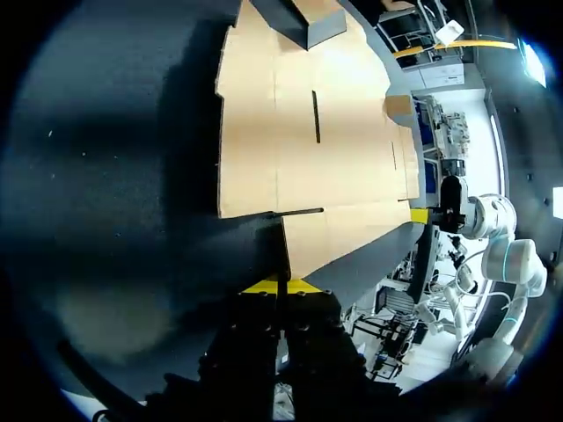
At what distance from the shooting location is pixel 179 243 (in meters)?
0.07

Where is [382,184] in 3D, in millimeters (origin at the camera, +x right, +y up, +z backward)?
(121, 27, -203)

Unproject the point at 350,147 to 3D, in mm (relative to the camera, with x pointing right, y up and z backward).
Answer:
(61, 53, -154)

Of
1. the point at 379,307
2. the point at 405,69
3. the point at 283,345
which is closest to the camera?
the point at 283,345

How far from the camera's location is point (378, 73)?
0.23 metres

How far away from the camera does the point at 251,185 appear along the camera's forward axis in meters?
0.09

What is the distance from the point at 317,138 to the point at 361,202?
7.9 centimetres

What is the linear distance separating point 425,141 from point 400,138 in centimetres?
433.9

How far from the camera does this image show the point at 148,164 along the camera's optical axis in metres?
0.06

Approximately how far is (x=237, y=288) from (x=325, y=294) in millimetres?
45

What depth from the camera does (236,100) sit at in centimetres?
8.0

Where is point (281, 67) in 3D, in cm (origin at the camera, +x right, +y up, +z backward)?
(-0.1, 9.5, -10.0)

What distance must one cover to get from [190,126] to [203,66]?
3.7cm

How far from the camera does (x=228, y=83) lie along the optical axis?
76 millimetres

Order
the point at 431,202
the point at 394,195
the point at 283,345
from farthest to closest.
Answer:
the point at 431,202
the point at 394,195
the point at 283,345

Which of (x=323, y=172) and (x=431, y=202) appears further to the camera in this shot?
(x=431, y=202)

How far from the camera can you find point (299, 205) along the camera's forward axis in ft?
0.37

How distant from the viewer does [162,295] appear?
0.06m

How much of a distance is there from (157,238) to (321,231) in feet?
0.33

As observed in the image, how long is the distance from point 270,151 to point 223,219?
4.3cm

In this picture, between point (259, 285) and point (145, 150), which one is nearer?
point (145, 150)

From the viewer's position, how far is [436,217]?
24.0 centimetres

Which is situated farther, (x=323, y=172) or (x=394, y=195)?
(x=394, y=195)
